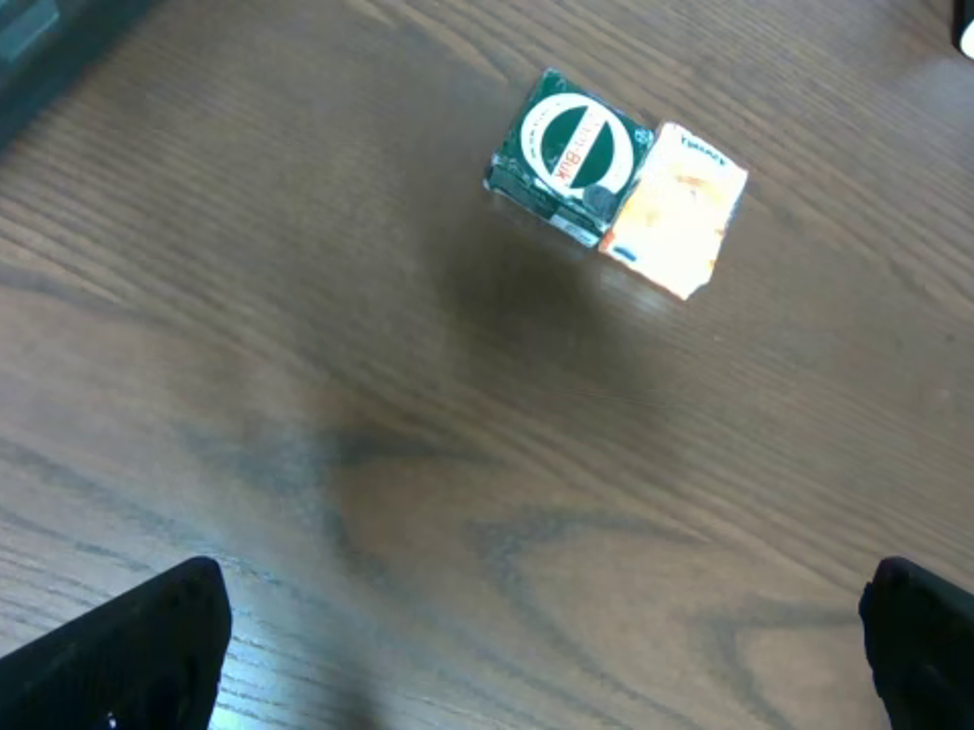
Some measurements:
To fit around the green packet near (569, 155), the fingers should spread 6.1 cm.
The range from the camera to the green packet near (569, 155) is 30.6 cm.
